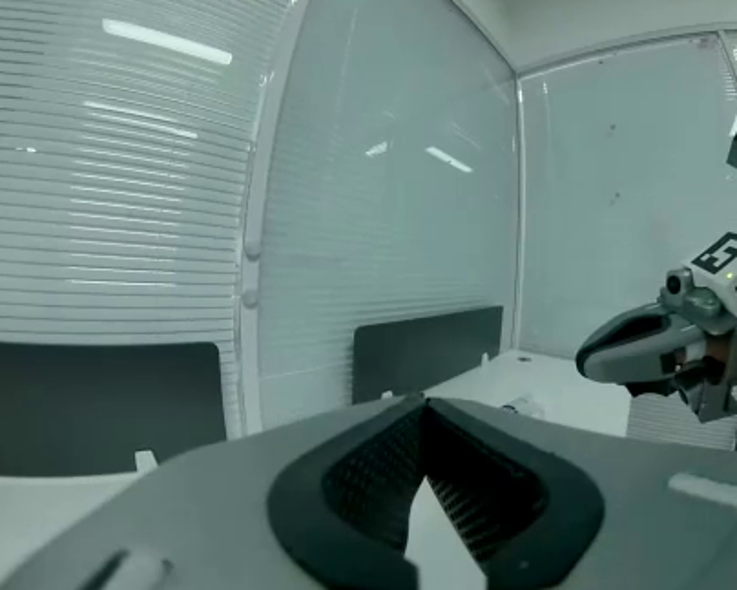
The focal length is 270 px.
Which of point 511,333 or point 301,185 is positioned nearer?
point 301,185

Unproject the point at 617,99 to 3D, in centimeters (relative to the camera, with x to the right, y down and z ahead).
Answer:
(109.3, -87.8, 73.8)

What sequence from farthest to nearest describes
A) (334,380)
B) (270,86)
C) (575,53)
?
(575,53), (334,380), (270,86)

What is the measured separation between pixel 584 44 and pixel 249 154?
1636mm

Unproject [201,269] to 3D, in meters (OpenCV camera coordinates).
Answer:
(-0.303, -0.040, 0.477)

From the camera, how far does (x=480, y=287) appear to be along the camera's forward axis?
0.977 m

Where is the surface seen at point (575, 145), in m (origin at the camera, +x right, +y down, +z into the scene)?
(0.957, -0.703, 0.949)

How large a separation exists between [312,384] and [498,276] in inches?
32.89

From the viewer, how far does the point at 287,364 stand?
586 mm

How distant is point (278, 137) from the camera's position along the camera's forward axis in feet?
1.670

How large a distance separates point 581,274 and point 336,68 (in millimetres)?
1236

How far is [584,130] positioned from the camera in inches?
35.43

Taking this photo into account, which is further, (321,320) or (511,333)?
(511,333)

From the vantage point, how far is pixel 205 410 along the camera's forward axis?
472 mm

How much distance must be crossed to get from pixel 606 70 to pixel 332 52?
1.305 metres

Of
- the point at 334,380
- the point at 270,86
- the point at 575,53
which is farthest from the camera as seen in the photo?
the point at 575,53

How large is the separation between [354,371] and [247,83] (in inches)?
25.96

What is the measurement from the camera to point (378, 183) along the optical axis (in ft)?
2.184

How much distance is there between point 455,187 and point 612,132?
859 millimetres

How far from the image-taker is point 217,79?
41.6 cm

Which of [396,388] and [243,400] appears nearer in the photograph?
[243,400]

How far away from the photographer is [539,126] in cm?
108.8

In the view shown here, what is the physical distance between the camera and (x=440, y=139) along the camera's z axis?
0.775 meters
